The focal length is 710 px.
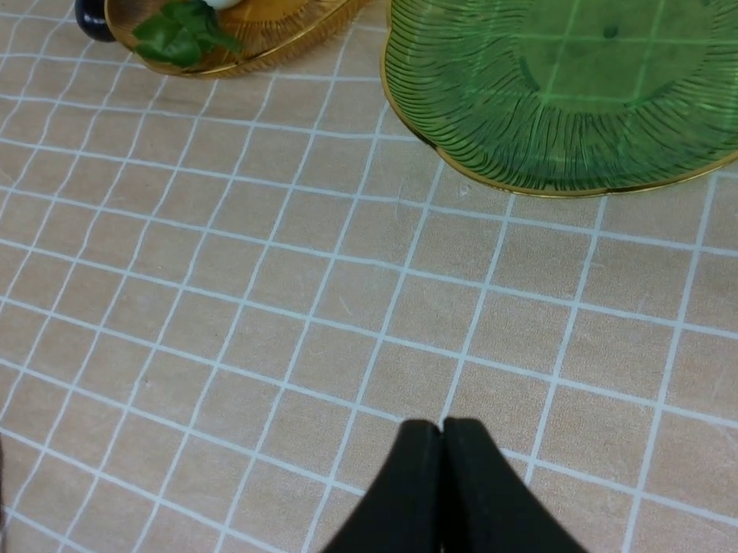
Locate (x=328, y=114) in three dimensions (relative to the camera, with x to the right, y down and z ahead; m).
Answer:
(-0.024, -0.097, 0.427)

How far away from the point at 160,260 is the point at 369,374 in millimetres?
170

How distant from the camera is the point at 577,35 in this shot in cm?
35.6

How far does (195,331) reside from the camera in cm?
42.7

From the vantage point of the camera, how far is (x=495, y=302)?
34.3cm

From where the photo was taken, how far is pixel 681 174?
1.000ft

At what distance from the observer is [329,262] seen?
39.7cm

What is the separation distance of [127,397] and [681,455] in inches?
12.26

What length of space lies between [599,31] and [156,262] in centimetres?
29.3

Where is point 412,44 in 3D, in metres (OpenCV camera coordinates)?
(0.023, -0.125, 0.384)

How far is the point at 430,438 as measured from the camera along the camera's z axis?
0.105 meters

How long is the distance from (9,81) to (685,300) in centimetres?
53.4

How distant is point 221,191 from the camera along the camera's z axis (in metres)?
0.449

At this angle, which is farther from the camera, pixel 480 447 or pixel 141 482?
pixel 141 482

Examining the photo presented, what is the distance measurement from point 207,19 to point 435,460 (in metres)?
0.439

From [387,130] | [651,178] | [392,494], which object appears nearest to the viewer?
[392,494]

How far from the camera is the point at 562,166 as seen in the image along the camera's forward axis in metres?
0.334

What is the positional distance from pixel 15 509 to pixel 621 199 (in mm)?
398

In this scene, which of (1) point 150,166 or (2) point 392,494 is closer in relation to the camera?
(2) point 392,494

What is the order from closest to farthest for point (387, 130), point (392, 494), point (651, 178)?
1. point (392, 494)
2. point (651, 178)
3. point (387, 130)

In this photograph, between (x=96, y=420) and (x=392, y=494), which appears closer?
(x=392, y=494)

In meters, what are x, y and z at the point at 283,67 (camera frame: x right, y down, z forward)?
(-0.053, -0.132, 0.455)

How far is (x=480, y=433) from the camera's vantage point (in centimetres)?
10.4
